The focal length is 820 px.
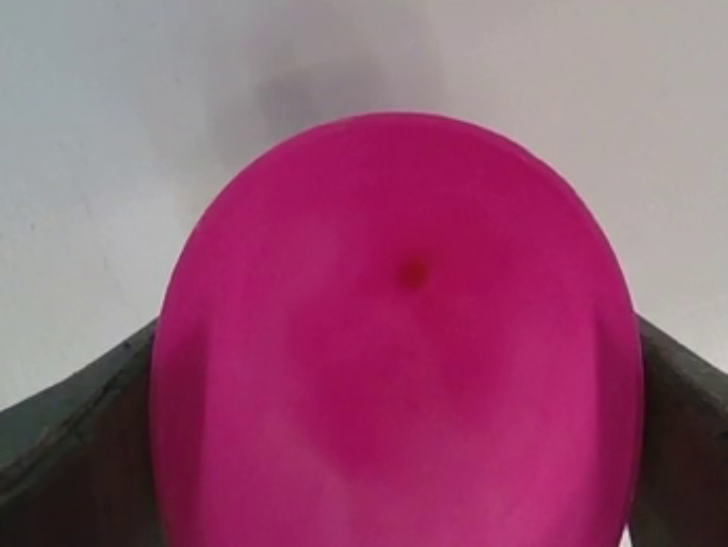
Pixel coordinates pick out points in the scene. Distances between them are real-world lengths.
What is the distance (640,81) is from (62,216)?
24.4 cm

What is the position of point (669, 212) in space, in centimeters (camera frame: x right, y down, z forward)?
(12.9, -2.6, 33.7)

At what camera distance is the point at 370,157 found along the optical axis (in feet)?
0.370

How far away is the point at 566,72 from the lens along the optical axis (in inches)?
13.10

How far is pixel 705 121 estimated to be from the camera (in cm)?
33.4

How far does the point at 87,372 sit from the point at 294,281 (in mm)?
30

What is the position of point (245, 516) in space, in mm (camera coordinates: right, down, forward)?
(-16, 34, 118)

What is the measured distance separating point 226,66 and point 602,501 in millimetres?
262

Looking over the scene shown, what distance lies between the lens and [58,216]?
338 millimetres

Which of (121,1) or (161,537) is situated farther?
(121,1)

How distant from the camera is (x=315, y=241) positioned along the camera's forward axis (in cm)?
11.4

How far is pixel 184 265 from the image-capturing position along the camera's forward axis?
115 mm

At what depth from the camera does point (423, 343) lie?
115 millimetres

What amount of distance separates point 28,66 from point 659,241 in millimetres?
269

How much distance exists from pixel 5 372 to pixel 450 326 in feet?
0.917

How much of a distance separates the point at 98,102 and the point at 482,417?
267 millimetres

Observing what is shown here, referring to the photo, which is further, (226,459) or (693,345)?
(693,345)

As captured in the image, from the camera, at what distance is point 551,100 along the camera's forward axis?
1.095ft

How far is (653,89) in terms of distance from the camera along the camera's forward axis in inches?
13.11

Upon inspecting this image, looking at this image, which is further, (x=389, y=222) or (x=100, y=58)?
(x=100, y=58)

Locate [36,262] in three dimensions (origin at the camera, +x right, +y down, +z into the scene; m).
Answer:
(-0.132, -0.005, 0.340)
